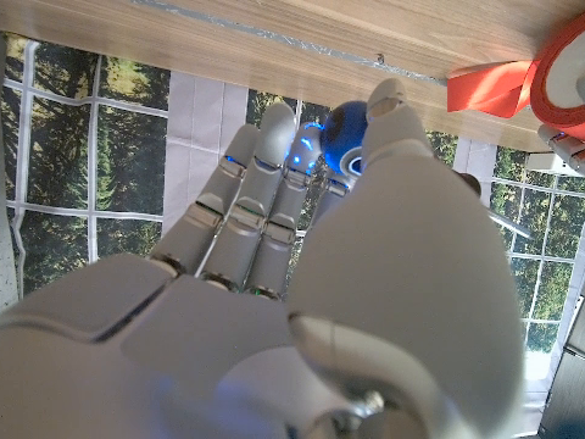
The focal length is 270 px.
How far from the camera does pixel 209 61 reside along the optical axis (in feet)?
1.53

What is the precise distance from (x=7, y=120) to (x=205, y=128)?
334mm

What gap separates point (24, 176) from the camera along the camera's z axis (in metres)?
0.53

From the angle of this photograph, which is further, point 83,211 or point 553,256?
point 553,256

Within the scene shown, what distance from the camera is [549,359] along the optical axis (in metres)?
0.90

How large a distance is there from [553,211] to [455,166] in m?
0.41

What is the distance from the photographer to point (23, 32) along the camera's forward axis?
474mm

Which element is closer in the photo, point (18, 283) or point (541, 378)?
point (18, 283)

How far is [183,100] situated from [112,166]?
0.18m

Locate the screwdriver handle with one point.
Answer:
[339, 140]

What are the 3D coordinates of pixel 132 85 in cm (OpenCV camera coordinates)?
(-30.9, -23.8, 54.4)

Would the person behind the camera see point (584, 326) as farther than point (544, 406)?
Yes

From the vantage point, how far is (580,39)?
219 mm

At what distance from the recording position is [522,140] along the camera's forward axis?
664 mm

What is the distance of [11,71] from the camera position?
49.8 cm

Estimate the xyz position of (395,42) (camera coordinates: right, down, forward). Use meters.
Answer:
(0.119, -0.187, 0.313)

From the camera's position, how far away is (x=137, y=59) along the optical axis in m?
0.52

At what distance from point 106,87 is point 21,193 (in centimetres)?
24.7
